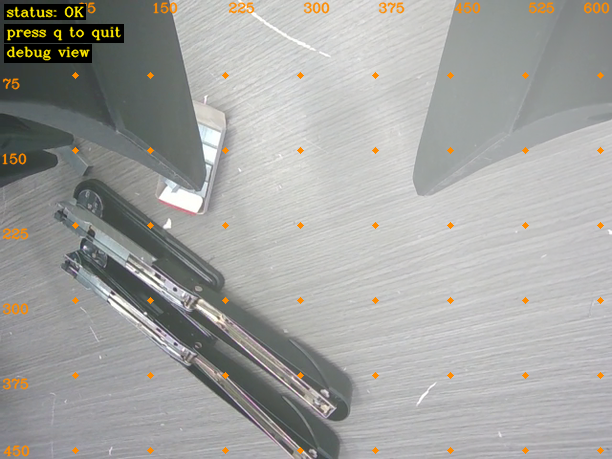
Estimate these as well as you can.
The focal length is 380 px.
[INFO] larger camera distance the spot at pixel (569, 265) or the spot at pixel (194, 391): The spot at pixel (194, 391).
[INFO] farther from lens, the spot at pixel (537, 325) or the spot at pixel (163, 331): The spot at pixel (163, 331).
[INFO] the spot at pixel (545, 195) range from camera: 8.7 inches.
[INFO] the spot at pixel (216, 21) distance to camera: 10.3 inches.
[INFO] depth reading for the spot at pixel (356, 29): 9.2 inches.
